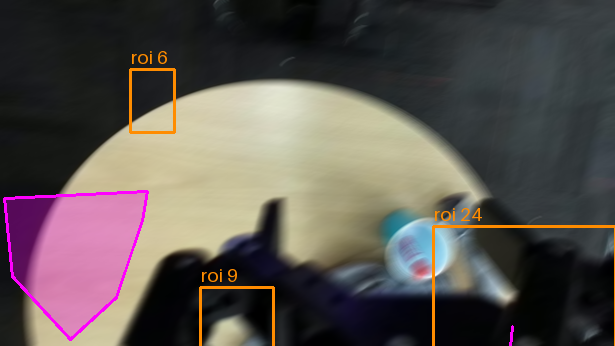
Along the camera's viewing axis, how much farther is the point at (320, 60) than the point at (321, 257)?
Close to 705 mm.

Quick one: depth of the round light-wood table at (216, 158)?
It's about 619 mm away.

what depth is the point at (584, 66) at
About 1396 mm from the camera.

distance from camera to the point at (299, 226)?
I'd say 646 mm.

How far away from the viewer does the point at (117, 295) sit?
646 mm.

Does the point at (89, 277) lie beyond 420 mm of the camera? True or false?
True.

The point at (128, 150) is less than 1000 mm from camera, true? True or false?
True.

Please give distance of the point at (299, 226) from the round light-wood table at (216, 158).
Roughly 192 mm.

